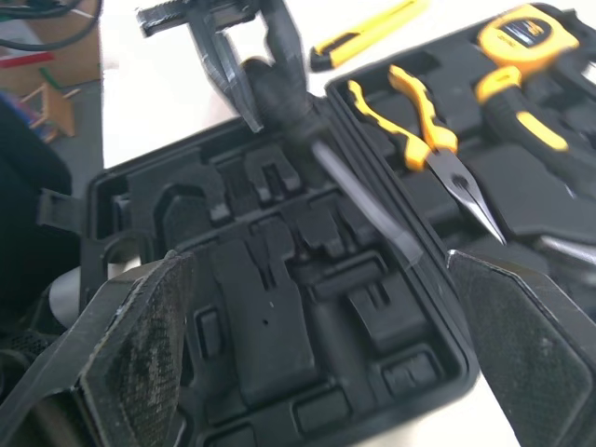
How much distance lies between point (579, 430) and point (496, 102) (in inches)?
8.91

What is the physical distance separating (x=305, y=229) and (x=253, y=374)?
0.09 metres

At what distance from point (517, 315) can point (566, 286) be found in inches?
5.49

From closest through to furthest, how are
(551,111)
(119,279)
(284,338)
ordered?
(119,279) < (284,338) < (551,111)

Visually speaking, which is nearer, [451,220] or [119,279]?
[119,279]

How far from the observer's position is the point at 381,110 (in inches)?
10.27

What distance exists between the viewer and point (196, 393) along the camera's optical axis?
0.19 m

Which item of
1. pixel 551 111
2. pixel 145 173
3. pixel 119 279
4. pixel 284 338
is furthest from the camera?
pixel 145 173

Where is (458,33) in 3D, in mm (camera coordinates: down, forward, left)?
(-149, 284, -126)

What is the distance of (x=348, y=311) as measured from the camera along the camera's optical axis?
19.0cm

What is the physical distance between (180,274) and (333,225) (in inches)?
5.49

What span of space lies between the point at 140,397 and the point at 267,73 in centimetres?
17.9

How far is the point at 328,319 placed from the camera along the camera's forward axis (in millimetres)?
193

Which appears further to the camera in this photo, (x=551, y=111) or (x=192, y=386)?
(x=551, y=111)

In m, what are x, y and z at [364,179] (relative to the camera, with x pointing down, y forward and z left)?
(-0.028, 0.226, -0.041)

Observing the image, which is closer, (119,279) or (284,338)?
(119,279)

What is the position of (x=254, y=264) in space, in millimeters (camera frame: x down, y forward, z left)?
(24, 217, 26)

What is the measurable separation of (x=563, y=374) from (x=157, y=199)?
0.25 meters

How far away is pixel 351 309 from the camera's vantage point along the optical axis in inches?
7.46

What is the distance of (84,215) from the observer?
258 millimetres

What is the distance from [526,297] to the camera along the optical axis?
0.221ft

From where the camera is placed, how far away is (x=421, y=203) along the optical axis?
0.21 meters

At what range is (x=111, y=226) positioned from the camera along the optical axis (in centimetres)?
26.4
